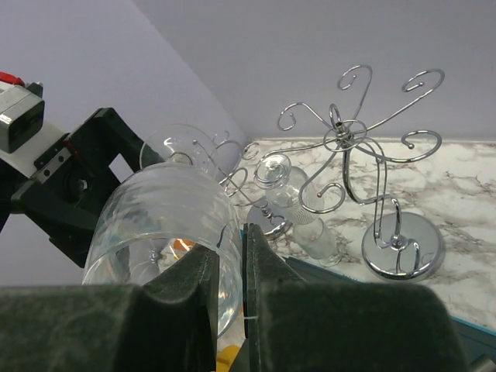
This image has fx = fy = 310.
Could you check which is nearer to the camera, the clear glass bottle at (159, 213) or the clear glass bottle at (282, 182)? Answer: The clear glass bottle at (159, 213).
